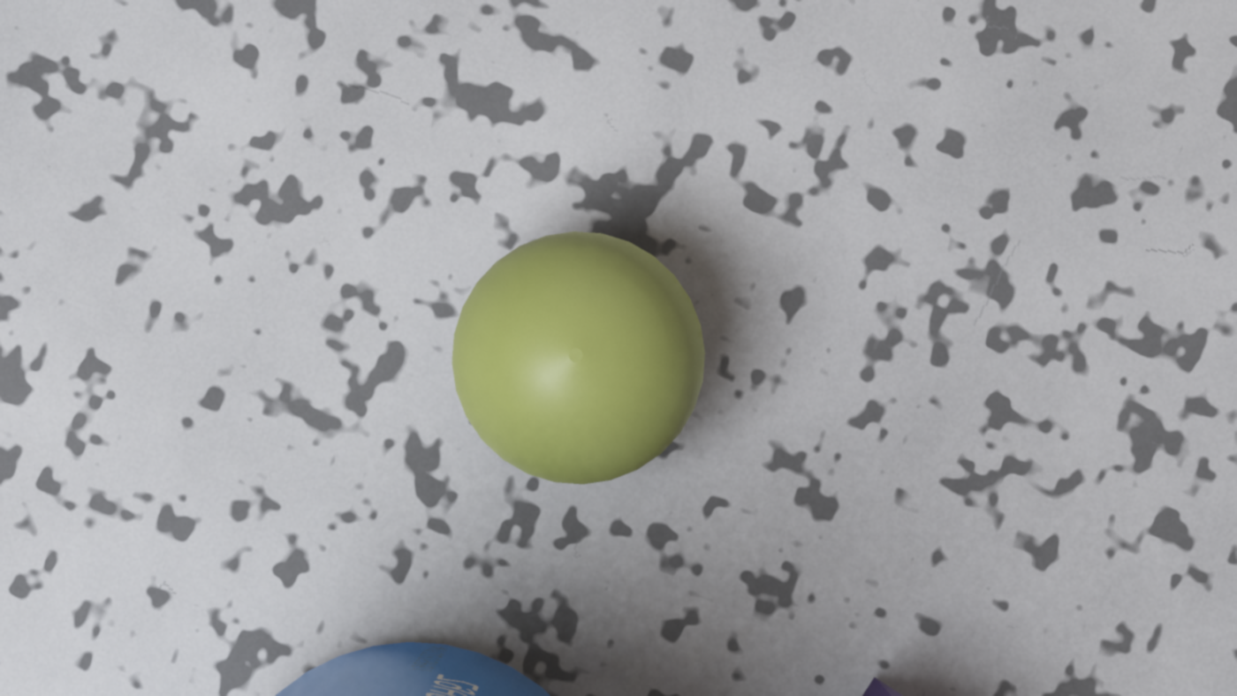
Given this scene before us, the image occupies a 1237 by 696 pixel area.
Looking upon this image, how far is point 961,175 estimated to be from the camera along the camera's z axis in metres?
0.34

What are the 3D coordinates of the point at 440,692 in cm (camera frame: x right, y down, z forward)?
(-2.6, 5.1, 28.1)

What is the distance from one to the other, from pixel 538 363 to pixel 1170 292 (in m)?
0.12

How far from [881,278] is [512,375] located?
0.08 m

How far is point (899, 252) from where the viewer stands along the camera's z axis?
1.104ft

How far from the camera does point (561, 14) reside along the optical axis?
1.108 feet

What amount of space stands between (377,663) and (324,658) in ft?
0.11

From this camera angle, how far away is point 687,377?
0.30 meters

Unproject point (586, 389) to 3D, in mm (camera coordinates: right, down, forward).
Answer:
(-5, 6, 295)

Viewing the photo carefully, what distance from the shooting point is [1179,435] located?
1.101 feet

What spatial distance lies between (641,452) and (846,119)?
0.08 metres

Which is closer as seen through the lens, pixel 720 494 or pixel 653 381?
pixel 653 381

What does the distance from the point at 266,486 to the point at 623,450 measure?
0.07m

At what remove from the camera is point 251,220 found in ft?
1.10

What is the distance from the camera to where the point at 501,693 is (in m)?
0.30

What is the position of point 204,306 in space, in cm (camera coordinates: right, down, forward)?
(-7.3, -0.7, 33.6)

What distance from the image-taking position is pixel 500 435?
303 millimetres

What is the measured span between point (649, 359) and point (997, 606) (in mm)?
85

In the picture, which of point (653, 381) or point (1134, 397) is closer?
point (653, 381)

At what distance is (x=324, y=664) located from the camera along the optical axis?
324 millimetres

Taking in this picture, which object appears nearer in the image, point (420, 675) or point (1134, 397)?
point (420, 675)
